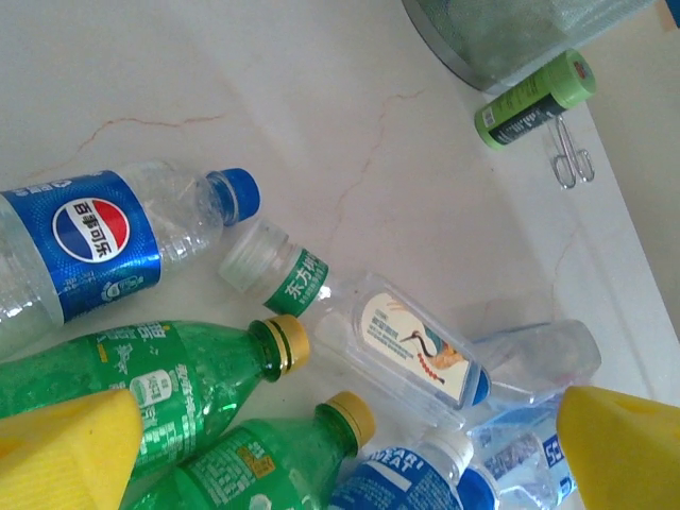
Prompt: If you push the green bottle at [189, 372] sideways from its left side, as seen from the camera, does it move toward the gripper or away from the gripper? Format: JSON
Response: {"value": "toward the gripper"}

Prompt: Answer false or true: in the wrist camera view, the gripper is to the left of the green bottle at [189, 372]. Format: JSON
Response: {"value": "false"}

